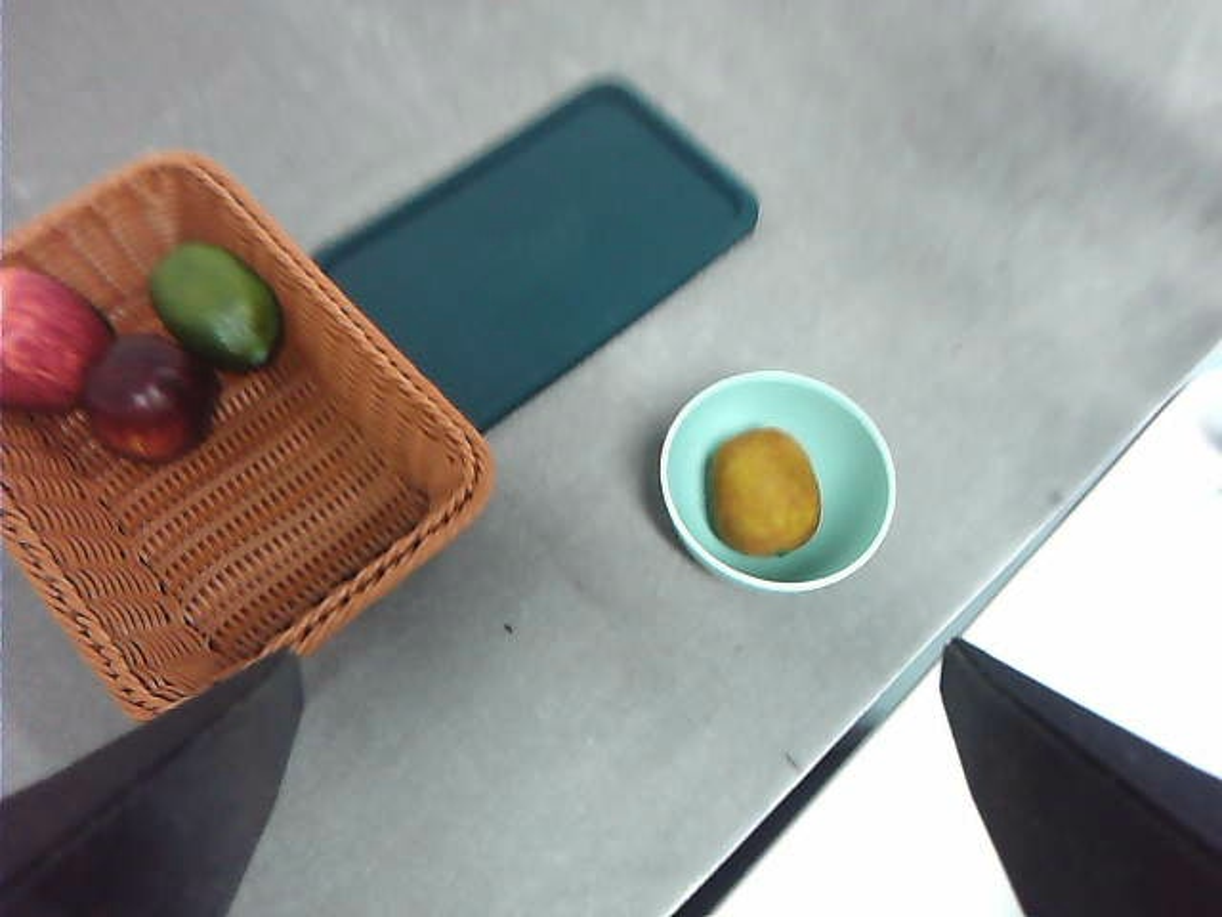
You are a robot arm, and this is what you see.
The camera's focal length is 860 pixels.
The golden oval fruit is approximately 5.7cm in width.
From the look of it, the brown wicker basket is 46.8cm from the camera.
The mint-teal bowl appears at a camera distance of 46.2cm.
